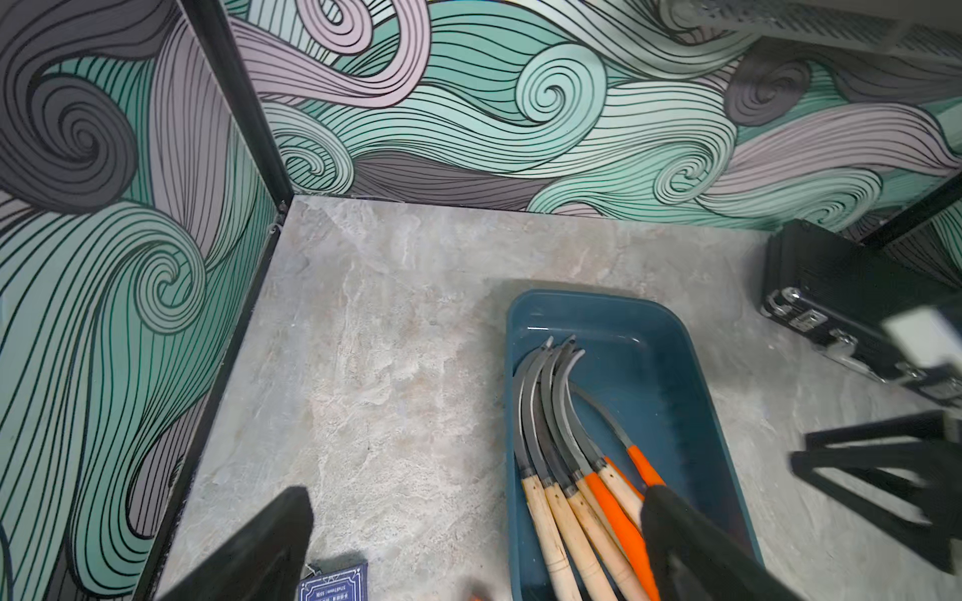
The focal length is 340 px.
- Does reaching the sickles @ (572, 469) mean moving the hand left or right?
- Right, judging by the image.
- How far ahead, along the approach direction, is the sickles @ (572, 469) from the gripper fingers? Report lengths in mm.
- The sickles @ (572, 469) are 213 millimetres ahead.
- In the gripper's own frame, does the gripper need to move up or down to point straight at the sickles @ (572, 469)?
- It's down.
